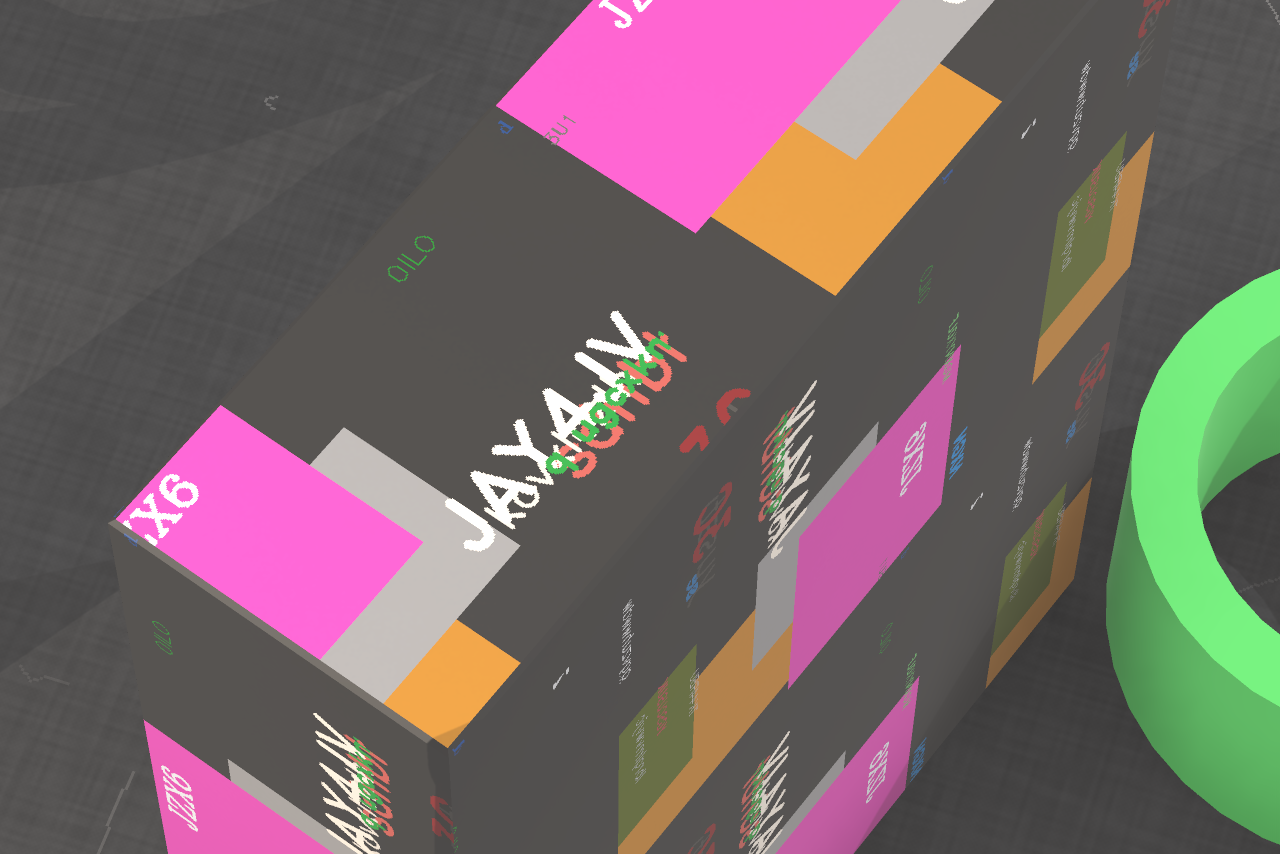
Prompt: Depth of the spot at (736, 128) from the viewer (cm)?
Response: About 68 centimetres.

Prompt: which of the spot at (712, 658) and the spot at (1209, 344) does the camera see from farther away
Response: The spot at (1209, 344) is farther.

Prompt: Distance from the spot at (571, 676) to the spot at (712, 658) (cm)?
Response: Close to 6 centimetres.

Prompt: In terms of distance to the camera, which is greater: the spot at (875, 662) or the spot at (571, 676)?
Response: Probably the spot at (875, 662).

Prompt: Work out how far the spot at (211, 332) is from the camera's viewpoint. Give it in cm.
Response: The depth is 91 centimetres.

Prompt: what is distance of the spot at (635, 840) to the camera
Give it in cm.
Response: Roughly 73 centimetres from the viewpoint.

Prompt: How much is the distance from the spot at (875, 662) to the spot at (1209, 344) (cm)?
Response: It comes to 10 centimetres.

